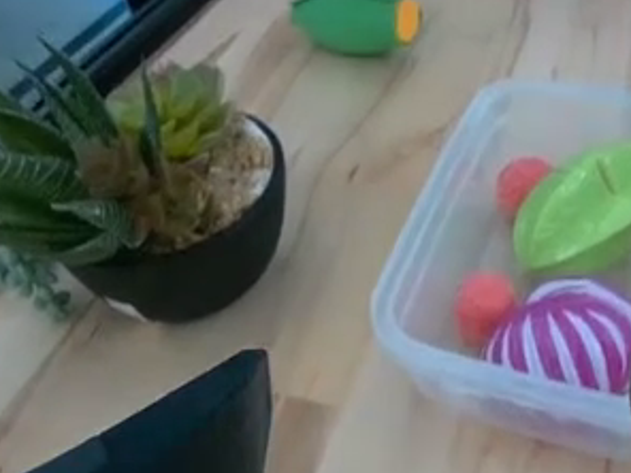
[request] How far away from the viewer does point (557, 94) sit?
[reply] Around 31.2 centimetres.
[request] How far does the camera sit from point (212, 173)?
[reply] Around 28.5 centimetres.
[request] Say the depth of point (514, 469).
[reply] Around 23.7 centimetres.
[request] Let me know how far beyond point (167, 271) point (305, 220) sits along the viewing direction.
[reply] Around 8.7 centimetres.
[request] Estimate how far from the lens point (583, 128) is.
[reply] Around 31.5 centimetres.
[request] Find the distance between point (508, 243) and the camera.
[reply] Around 31.3 centimetres.
